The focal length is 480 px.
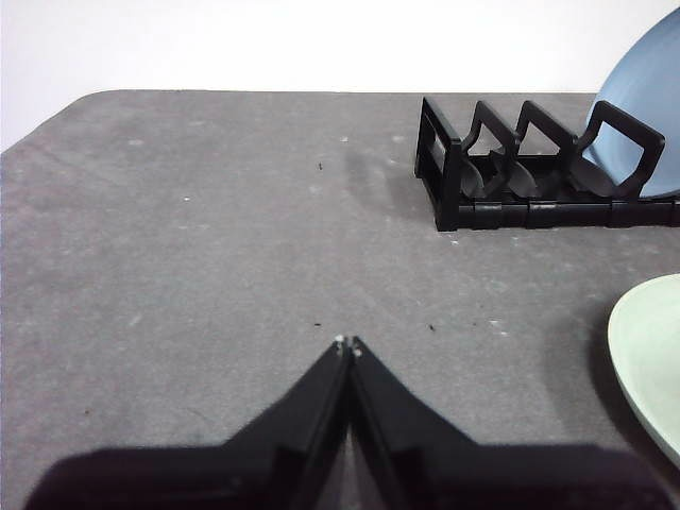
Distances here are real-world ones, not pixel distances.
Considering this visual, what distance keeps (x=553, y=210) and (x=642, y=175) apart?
80 millimetres

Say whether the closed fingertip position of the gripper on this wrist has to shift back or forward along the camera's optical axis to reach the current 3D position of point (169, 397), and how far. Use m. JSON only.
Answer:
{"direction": "forward", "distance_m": 0.121}

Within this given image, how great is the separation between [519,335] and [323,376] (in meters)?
0.225

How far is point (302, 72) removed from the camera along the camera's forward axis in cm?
72.5

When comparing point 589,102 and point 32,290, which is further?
point 589,102

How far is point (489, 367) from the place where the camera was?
0.277m

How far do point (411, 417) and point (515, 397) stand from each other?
7.69 inches

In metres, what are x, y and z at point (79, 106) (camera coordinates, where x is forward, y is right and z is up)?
(0.653, -0.362, 0.201)

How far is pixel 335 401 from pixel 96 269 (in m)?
0.303

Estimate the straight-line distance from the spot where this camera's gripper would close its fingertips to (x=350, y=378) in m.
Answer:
0.024

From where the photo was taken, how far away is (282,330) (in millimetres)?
296

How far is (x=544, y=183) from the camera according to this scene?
18.34 inches

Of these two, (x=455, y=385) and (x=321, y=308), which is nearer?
(x=455, y=385)

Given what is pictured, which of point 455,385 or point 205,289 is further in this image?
point 205,289

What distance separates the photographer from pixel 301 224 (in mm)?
404

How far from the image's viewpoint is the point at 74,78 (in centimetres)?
71.3

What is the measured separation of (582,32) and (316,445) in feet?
2.620

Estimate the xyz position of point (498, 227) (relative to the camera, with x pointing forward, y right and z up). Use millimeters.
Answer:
(407, 127, 23)

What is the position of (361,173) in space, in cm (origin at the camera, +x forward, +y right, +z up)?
(49.1, 1.4, 8.4)

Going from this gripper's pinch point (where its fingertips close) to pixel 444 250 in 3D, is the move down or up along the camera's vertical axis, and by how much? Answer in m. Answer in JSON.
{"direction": "up", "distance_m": 0.031}

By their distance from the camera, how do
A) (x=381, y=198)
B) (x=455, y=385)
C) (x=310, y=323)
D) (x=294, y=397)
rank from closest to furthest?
(x=294, y=397) → (x=455, y=385) → (x=310, y=323) → (x=381, y=198)

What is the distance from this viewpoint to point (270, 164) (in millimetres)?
506

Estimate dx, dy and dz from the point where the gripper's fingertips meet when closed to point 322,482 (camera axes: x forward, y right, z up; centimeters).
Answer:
(-4.4, -0.5, -1.5)

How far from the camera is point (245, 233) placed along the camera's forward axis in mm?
390

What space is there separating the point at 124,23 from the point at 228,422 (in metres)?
0.650

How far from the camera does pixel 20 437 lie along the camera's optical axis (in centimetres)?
23.3

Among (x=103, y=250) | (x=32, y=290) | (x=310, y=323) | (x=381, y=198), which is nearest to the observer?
(x=310, y=323)
